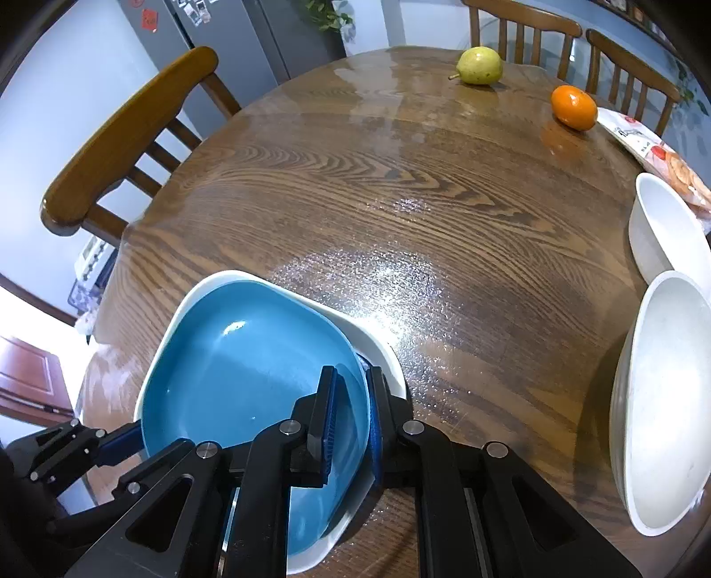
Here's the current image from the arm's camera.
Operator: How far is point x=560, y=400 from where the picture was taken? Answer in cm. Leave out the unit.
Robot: 11.4
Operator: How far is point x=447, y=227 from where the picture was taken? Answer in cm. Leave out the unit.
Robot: 16.8
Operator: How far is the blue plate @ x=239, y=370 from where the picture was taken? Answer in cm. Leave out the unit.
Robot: 14.2
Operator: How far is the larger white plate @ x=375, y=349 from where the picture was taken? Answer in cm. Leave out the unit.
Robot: 13.1
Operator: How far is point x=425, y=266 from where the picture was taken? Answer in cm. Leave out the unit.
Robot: 16.0
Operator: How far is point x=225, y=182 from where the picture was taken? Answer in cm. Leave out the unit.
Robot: 23.7
